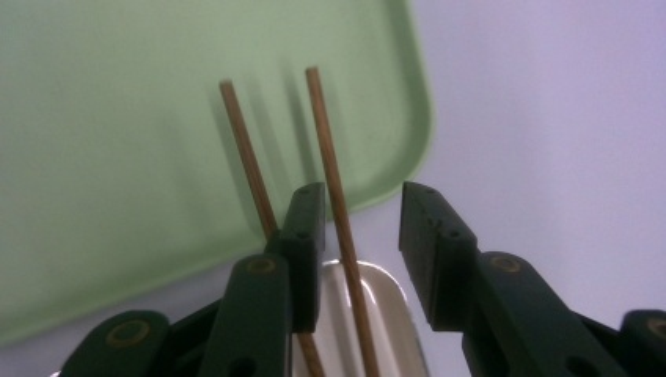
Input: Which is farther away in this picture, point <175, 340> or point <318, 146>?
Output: point <318, 146>
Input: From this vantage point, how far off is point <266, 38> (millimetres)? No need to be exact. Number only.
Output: 125
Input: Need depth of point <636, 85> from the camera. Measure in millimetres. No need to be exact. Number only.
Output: 192
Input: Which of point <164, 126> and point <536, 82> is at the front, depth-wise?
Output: point <164, 126>
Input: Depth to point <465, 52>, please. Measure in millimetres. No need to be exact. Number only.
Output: 156
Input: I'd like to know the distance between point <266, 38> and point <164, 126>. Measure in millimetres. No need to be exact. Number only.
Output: 48
